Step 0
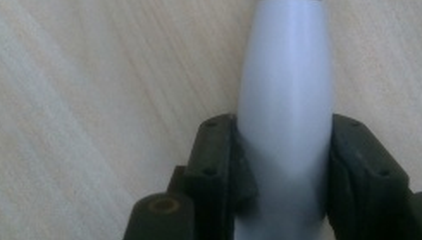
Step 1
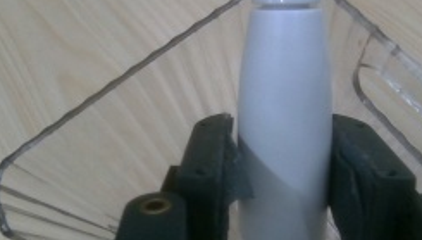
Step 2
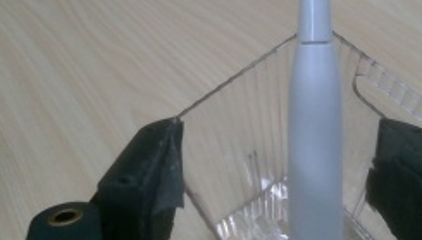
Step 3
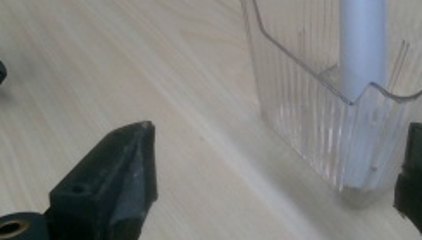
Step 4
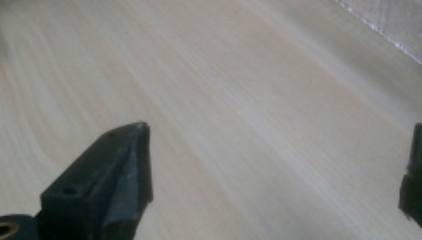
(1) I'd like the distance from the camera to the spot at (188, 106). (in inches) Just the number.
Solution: 8.0
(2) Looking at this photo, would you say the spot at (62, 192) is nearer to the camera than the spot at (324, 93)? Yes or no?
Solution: yes
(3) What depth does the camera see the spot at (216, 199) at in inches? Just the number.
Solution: 6.8
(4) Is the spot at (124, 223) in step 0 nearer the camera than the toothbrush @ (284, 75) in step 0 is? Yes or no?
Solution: no
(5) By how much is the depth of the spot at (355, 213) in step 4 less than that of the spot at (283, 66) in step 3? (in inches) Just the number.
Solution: 1.3
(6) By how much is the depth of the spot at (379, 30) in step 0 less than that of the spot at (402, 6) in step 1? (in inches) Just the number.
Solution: 4.3
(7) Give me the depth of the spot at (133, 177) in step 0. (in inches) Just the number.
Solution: 4.7
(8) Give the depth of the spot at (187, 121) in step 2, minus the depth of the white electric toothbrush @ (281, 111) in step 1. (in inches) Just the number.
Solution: 3.0
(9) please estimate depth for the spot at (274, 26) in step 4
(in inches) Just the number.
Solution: 8.7
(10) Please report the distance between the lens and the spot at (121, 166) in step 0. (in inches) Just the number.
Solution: 4.7
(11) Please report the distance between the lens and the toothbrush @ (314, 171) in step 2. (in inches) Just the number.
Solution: 6.0
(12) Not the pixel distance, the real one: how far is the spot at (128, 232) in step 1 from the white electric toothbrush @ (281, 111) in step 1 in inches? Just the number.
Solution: 1.6
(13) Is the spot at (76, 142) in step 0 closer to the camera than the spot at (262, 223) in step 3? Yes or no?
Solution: yes
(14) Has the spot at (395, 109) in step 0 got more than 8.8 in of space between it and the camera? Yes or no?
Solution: no
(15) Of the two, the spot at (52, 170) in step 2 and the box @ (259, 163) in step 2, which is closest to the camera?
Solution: box @ (259, 163) in step 2
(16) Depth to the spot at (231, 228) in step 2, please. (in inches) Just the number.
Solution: 9.2
